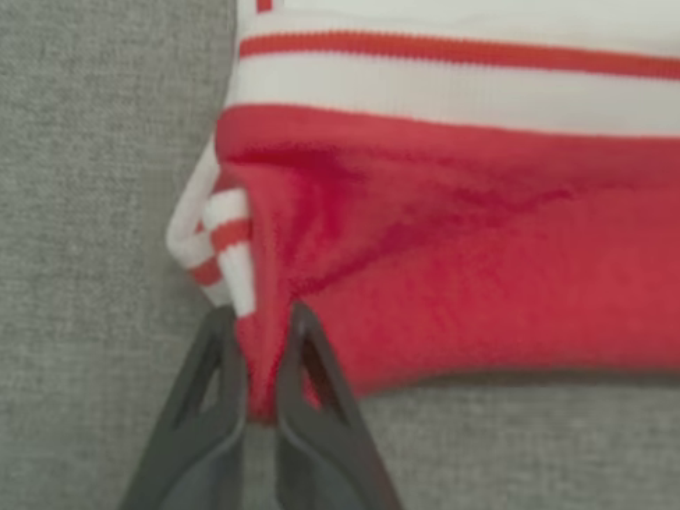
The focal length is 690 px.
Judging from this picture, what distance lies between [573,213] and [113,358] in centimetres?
8.5

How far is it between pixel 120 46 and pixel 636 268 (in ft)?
0.353

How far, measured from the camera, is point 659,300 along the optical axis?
13.0 cm

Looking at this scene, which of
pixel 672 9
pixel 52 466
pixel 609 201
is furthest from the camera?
pixel 672 9

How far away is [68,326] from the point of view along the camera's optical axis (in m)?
0.111

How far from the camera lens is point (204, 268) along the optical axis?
111mm

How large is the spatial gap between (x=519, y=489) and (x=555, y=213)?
49 millimetres

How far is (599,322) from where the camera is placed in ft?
0.417

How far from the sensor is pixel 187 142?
0.129 meters

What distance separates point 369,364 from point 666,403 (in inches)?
2.21

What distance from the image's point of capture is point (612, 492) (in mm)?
121

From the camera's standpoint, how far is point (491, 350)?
0.122 m

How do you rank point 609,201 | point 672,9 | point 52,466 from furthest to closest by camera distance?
point 672,9, point 609,201, point 52,466

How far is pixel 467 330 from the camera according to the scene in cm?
12.1

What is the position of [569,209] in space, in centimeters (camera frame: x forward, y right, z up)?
(12.9, 4.0, 0.8)

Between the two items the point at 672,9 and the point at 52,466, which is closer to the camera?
the point at 52,466

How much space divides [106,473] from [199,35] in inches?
3.51

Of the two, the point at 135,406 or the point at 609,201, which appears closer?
the point at 135,406

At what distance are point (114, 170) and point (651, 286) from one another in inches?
3.94

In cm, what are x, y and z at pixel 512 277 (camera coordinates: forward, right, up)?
(12.5, 3.0, -0.4)

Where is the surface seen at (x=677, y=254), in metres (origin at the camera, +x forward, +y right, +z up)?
(0.134, 0.061, 0.000)

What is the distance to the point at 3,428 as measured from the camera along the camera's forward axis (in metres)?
0.103

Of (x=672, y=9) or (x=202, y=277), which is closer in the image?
(x=202, y=277)
